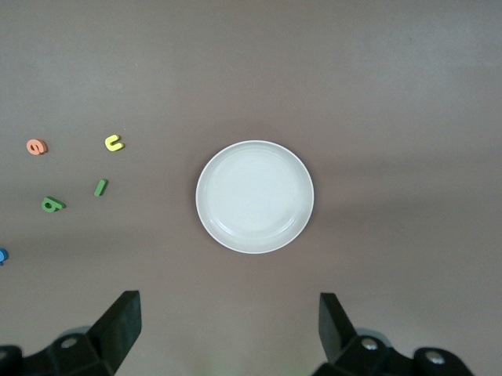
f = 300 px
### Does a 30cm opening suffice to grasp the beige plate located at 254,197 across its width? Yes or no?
yes

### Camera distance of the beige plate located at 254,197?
52.9cm

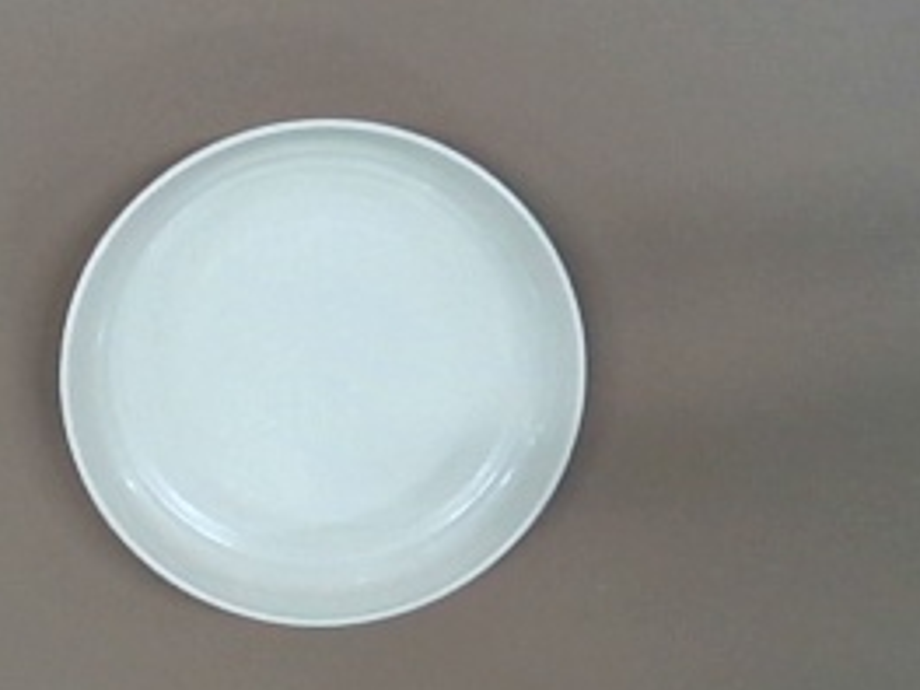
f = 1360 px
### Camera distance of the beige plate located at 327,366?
52.9cm

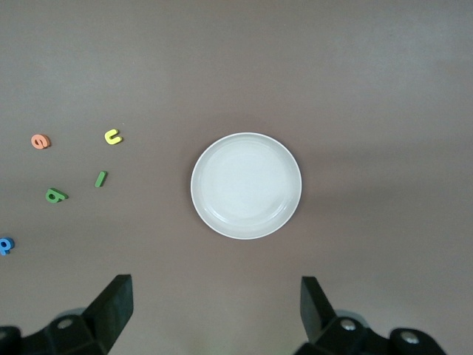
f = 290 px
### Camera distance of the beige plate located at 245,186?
53.0cm

